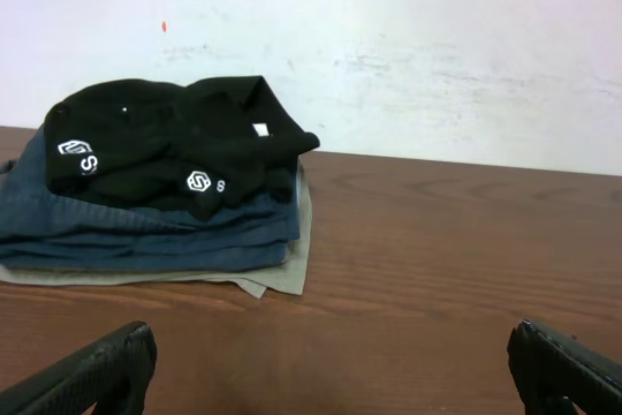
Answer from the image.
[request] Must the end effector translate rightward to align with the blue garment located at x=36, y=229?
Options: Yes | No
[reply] No
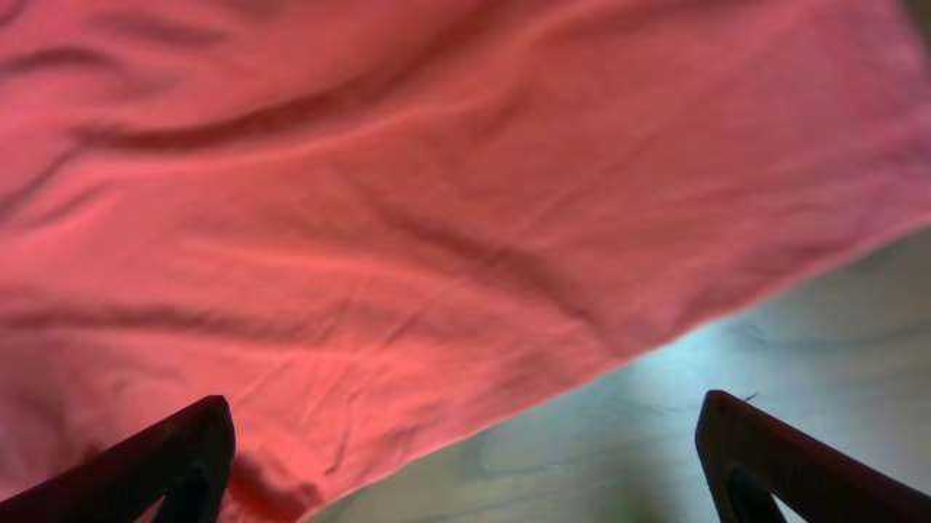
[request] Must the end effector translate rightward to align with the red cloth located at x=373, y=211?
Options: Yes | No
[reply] No
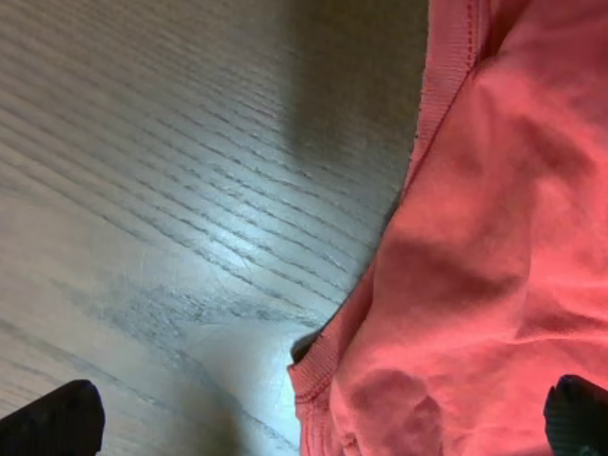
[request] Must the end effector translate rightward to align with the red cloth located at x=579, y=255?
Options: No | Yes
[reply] Yes
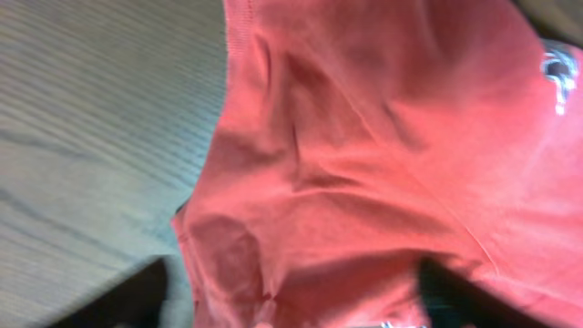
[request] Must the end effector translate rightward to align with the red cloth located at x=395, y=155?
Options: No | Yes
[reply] Yes
